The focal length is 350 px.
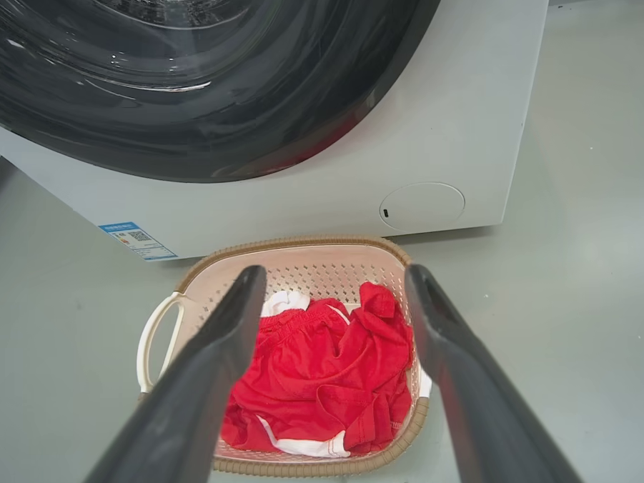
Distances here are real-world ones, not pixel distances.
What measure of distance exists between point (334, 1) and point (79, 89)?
266 mm

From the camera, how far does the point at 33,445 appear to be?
57.9cm

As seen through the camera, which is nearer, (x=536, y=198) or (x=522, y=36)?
(x=522, y=36)

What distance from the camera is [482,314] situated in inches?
17.46

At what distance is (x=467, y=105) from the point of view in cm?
34.2

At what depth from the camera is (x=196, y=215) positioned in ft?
1.708

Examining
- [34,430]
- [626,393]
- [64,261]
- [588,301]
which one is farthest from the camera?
[64,261]

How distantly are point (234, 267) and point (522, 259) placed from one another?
0.389 metres

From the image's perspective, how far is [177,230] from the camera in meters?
0.556

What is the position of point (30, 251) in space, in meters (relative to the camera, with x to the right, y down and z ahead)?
(-0.728, 0.027, 0.917)

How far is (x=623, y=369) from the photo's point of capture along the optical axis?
1.163 ft

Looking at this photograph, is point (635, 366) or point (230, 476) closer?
point (635, 366)

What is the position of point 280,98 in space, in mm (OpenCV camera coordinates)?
(-36, -127, 325)

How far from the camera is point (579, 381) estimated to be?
363 mm

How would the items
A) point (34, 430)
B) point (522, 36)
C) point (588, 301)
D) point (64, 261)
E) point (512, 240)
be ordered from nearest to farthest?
point (522, 36)
point (588, 301)
point (512, 240)
point (34, 430)
point (64, 261)

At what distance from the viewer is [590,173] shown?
20.18 inches

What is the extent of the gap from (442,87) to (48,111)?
1.270 ft

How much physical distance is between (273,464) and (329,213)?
1.013 ft

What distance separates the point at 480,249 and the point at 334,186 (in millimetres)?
236

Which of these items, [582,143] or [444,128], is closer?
[444,128]

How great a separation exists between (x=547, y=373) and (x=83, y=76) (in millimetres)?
583

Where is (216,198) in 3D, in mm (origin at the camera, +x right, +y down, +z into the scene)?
(-138, -56, 485)

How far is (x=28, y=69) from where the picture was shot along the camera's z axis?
1.162 ft
